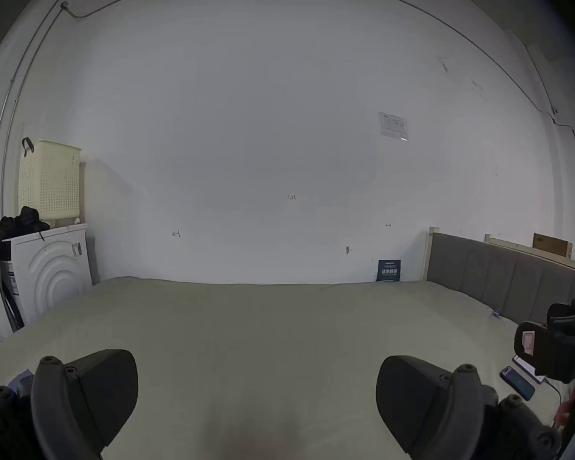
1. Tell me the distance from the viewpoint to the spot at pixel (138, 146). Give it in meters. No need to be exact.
1.00 meters
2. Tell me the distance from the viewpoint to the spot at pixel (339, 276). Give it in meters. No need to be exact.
1.23 meters
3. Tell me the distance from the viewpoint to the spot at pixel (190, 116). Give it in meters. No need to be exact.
1.03 meters
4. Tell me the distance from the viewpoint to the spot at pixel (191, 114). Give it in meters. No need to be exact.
1.03 meters
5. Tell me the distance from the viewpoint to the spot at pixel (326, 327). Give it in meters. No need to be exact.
0.68 meters
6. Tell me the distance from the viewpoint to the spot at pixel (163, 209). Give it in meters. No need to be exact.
1.06 meters
